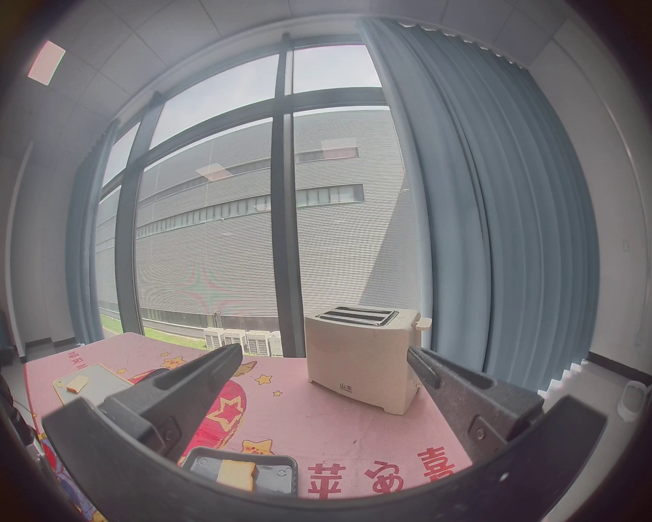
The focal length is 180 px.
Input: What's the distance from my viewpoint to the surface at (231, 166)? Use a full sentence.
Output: The camera is separated from the surface at (231, 166) by 0.893 metres.
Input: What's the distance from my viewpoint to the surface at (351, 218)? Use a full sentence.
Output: The camera is separated from the surface at (351, 218) by 0.799 metres.
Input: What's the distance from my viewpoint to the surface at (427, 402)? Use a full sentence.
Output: The camera is separated from the surface at (427, 402) by 0.245 metres.
